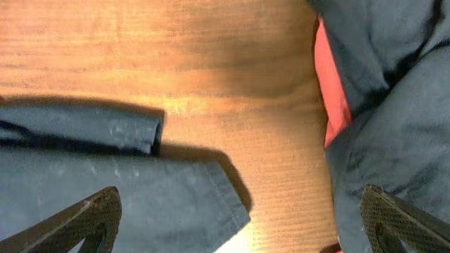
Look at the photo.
Is the navy cloth seen at (x=77, y=150) leftward or rightward of the gripper?
Answer: Left
What's the forward offset of the navy cloth seen at (x=77, y=150) from the fingertips along the tool axis in inches?
Answer: 4.7in
